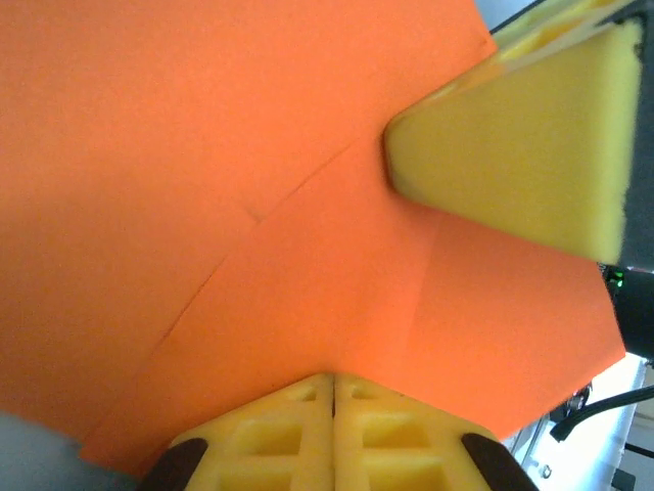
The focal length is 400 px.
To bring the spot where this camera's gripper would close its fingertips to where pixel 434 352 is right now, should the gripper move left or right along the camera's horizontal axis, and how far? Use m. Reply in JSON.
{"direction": "right", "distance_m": 0.026}

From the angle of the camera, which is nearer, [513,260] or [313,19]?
[313,19]

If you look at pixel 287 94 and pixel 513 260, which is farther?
pixel 513 260

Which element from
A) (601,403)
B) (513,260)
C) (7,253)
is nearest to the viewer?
(7,253)

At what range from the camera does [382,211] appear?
8.8cm

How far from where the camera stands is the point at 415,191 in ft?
0.26

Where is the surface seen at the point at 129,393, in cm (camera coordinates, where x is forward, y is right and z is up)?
(6.5, -3.2, -2.4)

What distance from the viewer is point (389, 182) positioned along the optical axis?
0.09 meters

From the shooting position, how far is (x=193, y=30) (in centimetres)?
6.2

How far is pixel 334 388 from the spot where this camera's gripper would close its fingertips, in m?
0.01

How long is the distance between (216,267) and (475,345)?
72 mm

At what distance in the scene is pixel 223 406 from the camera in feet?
0.25

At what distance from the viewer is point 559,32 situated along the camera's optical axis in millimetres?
66

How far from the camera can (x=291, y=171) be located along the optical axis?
7.6cm

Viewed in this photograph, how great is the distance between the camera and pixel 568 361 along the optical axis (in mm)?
114

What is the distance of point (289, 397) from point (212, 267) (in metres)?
0.03

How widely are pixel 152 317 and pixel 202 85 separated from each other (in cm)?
3.8

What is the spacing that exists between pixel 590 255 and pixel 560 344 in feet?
0.20

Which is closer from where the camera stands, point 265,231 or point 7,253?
point 7,253

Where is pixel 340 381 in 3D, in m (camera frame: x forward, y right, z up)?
(0.085, 0.003, -0.029)

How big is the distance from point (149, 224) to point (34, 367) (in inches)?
0.99

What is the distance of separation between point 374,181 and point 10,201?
6.1 centimetres

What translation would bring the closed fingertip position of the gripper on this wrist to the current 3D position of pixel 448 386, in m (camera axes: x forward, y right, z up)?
(0.014, 0.031, -0.003)

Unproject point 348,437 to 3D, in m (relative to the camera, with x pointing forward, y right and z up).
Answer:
(0.064, 0.003, -0.031)

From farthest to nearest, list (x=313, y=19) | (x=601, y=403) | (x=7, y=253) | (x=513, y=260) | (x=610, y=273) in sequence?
(x=610, y=273)
(x=601, y=403)
(x=513, y=260)
(x=313, y=19)
(x=7, y=253)

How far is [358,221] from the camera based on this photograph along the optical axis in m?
0.09

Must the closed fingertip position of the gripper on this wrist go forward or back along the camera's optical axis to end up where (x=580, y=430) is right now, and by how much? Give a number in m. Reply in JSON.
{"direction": "forward", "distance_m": 0.260}
